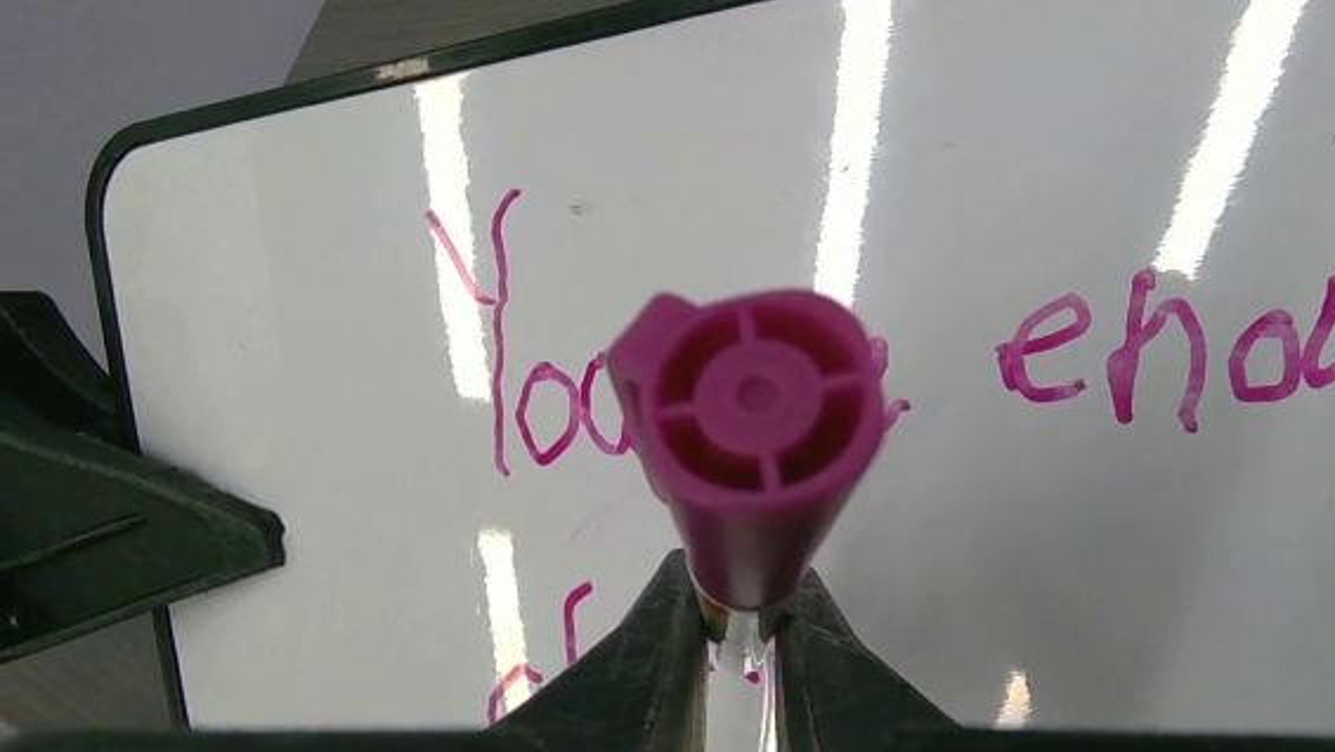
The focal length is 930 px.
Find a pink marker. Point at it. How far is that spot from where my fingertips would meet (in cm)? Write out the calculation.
Where the fingertips would meet: at (741, 584), depth ~ 14.9 cm
Pink marker: at (752, 391), depth ~ 7.0 cm
Forward = object depth - fingertip depth = 7.0 - 14.9 = -7.9 cm
Right of the fingertips ~ 0.2 cm
Down from the fingertips ~ -2.4 cm
Total distance = sqrt(forward**2 + right**2 + down**2) = sqrt((-7.9)**2 + 0.2**2 + (-2.4)**2) = 8.3 cm
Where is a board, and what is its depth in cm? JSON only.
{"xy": [1151, 188], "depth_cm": 16.3}
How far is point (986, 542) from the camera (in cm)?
18.0
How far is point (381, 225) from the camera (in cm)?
22.2
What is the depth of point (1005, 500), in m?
0.178
